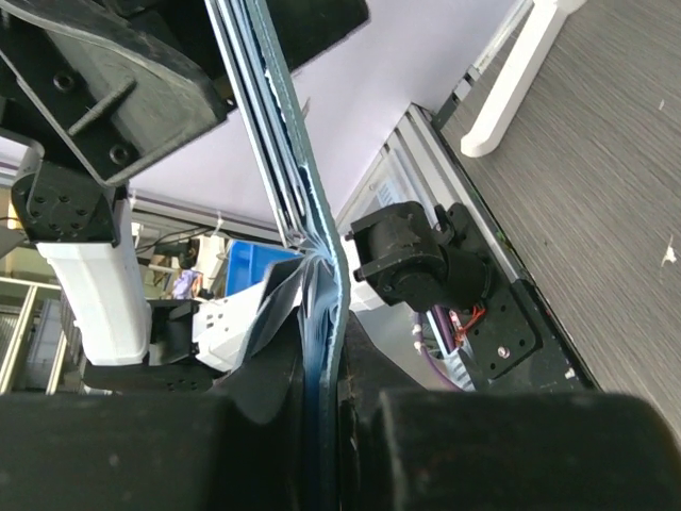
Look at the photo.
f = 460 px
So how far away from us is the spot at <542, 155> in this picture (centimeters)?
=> around 45.4 centimeters
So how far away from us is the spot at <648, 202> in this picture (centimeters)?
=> around 35.6 centimeters
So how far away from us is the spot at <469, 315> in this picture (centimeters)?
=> around 47.4 centimeters
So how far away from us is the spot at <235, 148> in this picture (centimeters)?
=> around 66.8 centimeters
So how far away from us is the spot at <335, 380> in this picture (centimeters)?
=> around 8.9 centimeters
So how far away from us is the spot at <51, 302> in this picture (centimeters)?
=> around 391.2 centimeters
